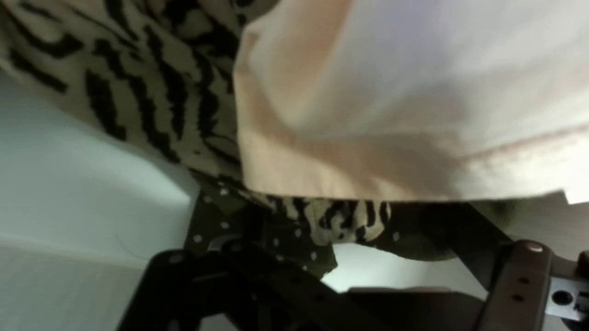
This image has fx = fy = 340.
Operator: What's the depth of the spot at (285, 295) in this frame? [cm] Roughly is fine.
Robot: 8 centimeters
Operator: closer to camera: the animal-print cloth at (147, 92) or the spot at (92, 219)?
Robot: the animal-print cloth at (147, 92)
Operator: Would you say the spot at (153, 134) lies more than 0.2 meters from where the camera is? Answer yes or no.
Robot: no
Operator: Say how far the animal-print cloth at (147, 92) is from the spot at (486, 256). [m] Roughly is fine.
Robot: 0.13 meters
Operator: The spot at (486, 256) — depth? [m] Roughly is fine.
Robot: 0.13 meters
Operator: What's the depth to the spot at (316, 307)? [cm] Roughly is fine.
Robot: 8 centimeters
